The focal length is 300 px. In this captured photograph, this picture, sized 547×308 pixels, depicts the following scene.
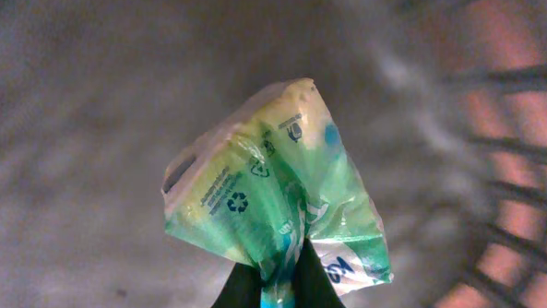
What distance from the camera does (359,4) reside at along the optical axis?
140 mm

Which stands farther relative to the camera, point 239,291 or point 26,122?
point 26,122

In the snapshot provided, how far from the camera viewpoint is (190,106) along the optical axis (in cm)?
14.6

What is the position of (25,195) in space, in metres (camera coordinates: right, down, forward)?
(-0.122, 0.020, 0.150)

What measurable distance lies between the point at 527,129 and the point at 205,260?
0.669ft

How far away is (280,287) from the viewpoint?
8.0 centimetres

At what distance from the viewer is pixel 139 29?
133 mm

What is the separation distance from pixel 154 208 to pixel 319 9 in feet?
0.427

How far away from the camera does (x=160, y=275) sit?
173 mm

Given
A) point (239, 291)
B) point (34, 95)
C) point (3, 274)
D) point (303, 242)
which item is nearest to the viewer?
point (239, 291)

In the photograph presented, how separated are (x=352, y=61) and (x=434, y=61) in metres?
0.044

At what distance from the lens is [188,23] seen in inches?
5.30

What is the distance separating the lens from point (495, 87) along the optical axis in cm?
16.0

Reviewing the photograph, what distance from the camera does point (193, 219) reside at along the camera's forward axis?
80 millimetres

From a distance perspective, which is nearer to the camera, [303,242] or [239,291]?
[239,291]

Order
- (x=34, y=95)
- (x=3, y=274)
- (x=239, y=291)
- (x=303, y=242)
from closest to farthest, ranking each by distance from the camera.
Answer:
(x=239, y=291), (x=303, y=242), (x=34, y=95), (x=3, y=274)

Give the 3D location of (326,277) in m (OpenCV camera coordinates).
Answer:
(0.013, 0.030, 0.073)

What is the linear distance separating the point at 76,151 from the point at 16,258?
69 mm

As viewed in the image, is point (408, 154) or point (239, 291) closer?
point (239, 291)

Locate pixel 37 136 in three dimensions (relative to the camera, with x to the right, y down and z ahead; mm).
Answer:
(-111, -8, 142)

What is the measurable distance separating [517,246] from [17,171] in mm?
300

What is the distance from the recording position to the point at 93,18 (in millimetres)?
130

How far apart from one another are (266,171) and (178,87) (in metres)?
0.082
